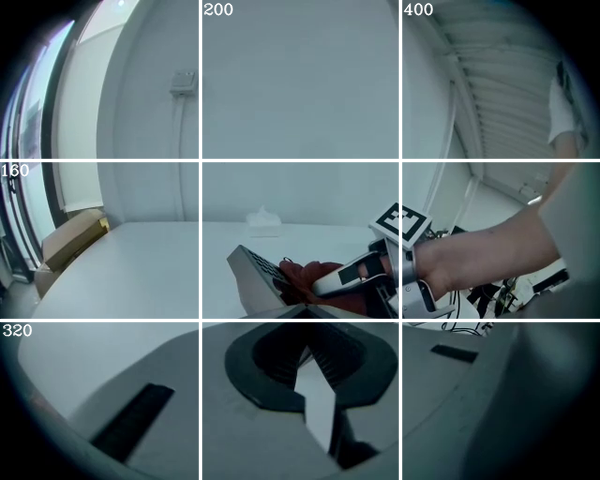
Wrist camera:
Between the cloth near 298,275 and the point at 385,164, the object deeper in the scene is the point at 385,164.
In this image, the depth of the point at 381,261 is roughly 165 mm.
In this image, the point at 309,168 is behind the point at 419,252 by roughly 419 mm.
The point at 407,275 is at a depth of 133 mm.
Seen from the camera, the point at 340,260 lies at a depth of 408 mm.
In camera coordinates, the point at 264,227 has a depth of 405 mm.
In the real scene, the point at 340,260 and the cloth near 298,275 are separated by 228 mm, point to point.
